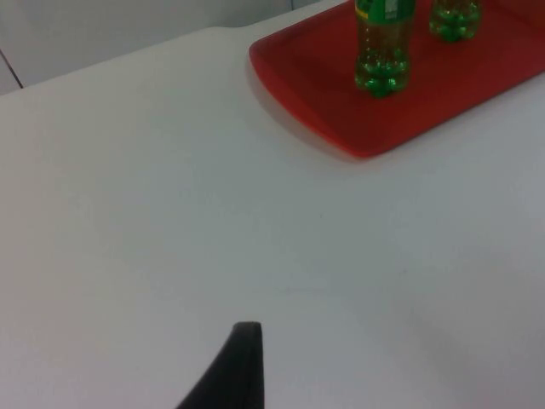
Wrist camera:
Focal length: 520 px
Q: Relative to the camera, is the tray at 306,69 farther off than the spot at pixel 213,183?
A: Yes.
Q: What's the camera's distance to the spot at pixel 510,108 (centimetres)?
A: It's 57 cm away.
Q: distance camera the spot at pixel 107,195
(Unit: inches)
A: Somewhere near 22 in.
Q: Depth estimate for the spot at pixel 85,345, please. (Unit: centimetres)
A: I'd estimate 45 cm.
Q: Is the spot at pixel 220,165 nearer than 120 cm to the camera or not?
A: Yes.
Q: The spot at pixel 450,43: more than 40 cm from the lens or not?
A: Yes.
